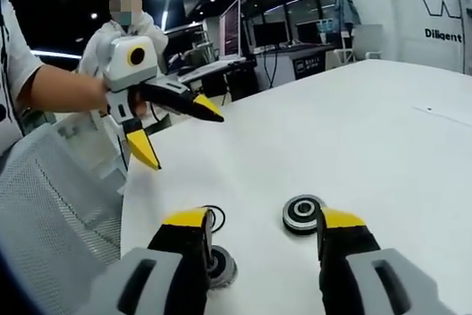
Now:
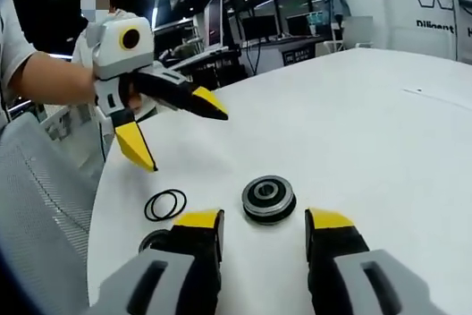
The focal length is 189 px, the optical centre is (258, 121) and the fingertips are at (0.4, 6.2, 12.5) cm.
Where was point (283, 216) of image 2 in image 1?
[314, 229]
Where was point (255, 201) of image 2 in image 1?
[294, 218]
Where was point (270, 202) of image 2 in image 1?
[307, 219]
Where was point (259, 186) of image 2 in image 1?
[297, 204]
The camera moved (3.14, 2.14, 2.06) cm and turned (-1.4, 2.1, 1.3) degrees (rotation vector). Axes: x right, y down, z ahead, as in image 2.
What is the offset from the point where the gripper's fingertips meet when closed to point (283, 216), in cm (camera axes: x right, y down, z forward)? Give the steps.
Match in image 1: (314, 229)
Lens distortion: too large to triangulate
Depth by eye ≈ 13.1 cm
Right of the camera ≈ 1.9 cm
Down from the camera ≈ 7.2 cm
From the fingertips = (right, down, depth) - fingertips = (1.9, 7.2, 13.1) - (0.4, 6.2, 12.5) = (1.5, 1.0, 0.6) cm
Would closing now pinch that exact spot? maybe
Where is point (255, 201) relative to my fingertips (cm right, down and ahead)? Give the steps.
Match in image 1: (294, 218)
Lens distortion: too large to triangulate
Depth by eye ≈ 13.8 cm
Right of the camera ≈ -0.2 cm
Down from the camera ≈ 6.2 cm
From the fingertips = (right, down, depth) - fingertips = (-0.2, 6.2, 13.8) - (0.4, 6.2, 12.5) = (-0.6, 0.0, 1.3) cm
Would closing now pinch that exact spot? maybe
